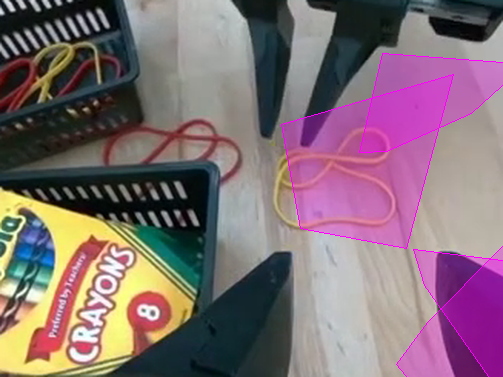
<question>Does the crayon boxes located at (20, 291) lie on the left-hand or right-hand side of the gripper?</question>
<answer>Left.</answer>
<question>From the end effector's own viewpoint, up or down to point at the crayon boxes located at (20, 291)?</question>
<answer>Down.</answer>
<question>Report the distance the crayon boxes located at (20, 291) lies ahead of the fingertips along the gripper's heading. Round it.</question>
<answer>7 cm.</answer>
